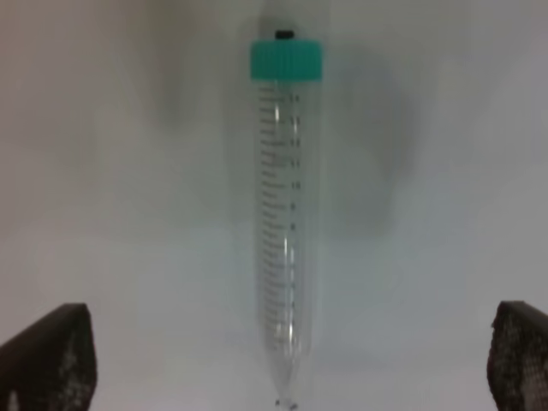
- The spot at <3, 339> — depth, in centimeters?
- About 18.6cm.
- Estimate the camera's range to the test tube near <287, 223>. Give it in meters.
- About 0.180m.
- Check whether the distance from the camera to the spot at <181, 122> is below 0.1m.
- No.
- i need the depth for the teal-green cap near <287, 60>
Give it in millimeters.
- About 162mm.
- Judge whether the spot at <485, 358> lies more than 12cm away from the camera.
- Yes.
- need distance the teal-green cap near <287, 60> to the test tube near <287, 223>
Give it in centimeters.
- About 5.4cm.
